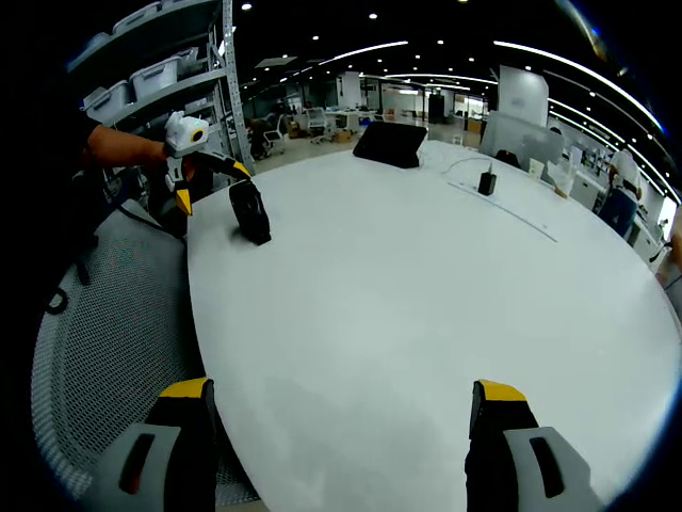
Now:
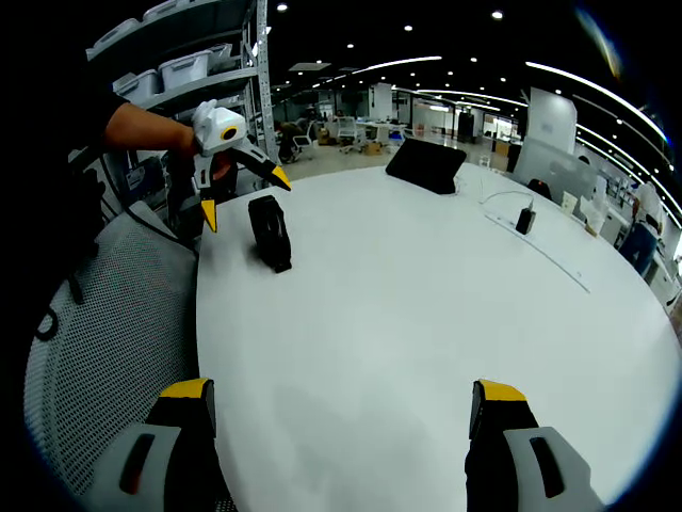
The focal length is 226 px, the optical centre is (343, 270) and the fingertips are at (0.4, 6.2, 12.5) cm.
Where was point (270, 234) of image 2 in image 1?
[250, 211]
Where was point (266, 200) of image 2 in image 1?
[245, 183]
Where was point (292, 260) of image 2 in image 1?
[272, 234]
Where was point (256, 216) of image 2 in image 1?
[236, 198]
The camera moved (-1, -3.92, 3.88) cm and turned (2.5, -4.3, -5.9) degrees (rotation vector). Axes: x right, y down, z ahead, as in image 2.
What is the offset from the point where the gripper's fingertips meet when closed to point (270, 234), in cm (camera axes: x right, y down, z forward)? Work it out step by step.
Same point in image 1: (250, 211)
Lens distortion: too large to triangulate
Depth by eye ~ 29.0 cm
Right of the camera ~ -9.9 cm
Down from the camera ~ -4.9 cm
Offset = (right, down, depth) - fingertips = (-9.9, -4.9, 29.0) - (0.4, 6.2, 12.5) = (-10.3, -11.1, 16.5) cm
If I closed now, would that point be between the fingertips? no
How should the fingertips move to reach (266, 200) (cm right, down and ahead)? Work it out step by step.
Same point in image 1: (245, 183)
Lens distortion: too large to triangulate
Depth by eye ~ 30.3 cm
Right of the camera ~ -11.1 cm
Down from the camera ~ -10.2 cm
Offset = (right, down, depth) - fingertips = (-11.1, -10.2, 30.3) - (0.4, 6.2, 12.5) = (-11.5, -16.4, 17.8) cm
If I closed now, would that point be between the fingertips? no
